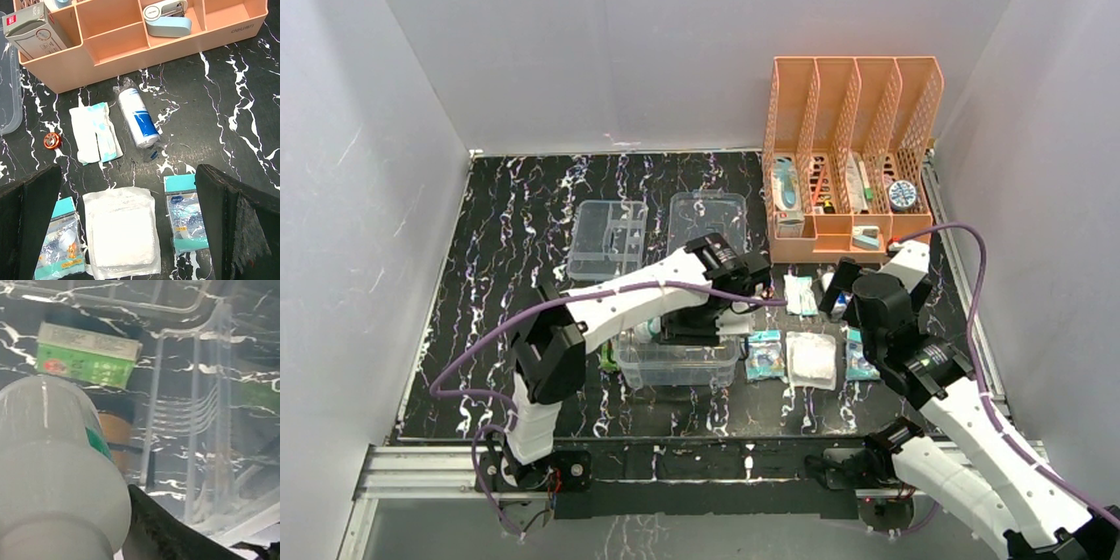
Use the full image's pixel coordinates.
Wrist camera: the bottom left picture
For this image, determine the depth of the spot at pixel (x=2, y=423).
~5.5 in

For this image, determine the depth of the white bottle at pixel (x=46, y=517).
~4.1 in

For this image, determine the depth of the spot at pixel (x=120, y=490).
~4.8 in

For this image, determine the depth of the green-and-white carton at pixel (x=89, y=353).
~10.4 in

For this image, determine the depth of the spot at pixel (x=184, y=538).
~3.8 in

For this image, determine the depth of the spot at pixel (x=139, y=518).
~4.3 in

